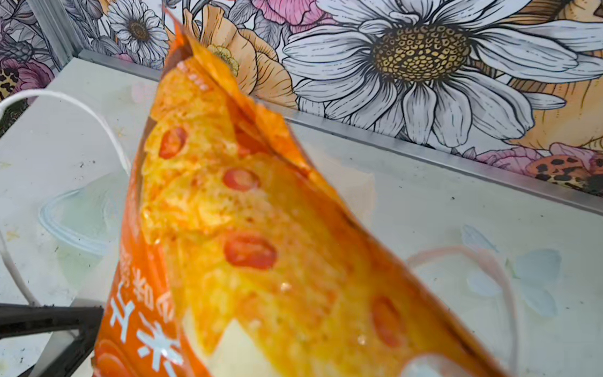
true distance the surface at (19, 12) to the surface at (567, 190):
89 centimetres.
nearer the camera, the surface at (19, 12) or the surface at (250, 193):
The surface at (250, 193).
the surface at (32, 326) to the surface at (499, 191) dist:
55 centimetres.
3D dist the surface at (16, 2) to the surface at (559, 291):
89 centimetres.
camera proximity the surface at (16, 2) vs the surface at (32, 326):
The surface at (32, 326).
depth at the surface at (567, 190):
58 centimetres.
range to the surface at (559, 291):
49 centimetres.
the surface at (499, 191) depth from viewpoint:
55 centimetres.
